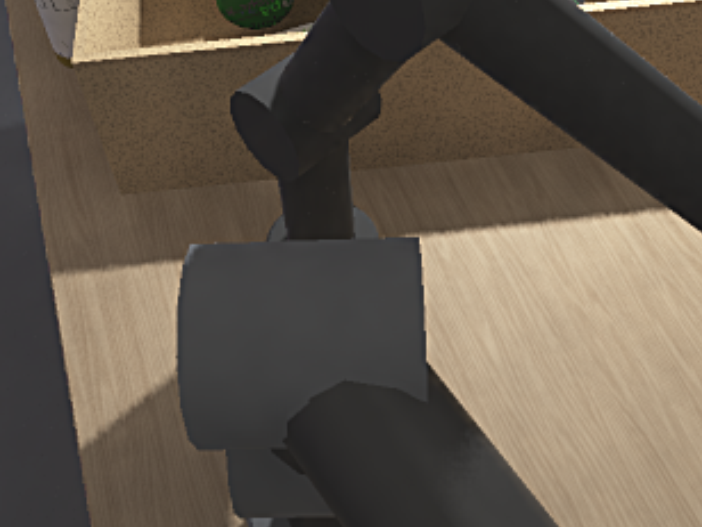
Q: Kindly provide the distance between the surface at (x=436, y=455) and the surface at (x=425, y=67). Report lengths in centimetres.
A: ~48.5 cm
Q: Camera distance of the surface at (x=178, y=169) (centimetres)?
A: ~89.2 cm
Q: Give the depth of the surface at (x=639, y=112) relative to the camera. Report lengths in centimetres.
A: ~51.5 cm
Q: how far is the surface at (x=53, y=236) from the surface at (x=671, y=318) in real life
Report lengths in centimetres.
A: ~57.0 cm
Q: Quick check: how far is the surface at (x=639, y=112) from the surface at (x=347, y=229) (centimetres)?
A: ~32.1 cm
Q: Estimate the distance between the camera and the surface at (x=436, y=455). Report lengths in centimetres.
A: ~40.7 cm
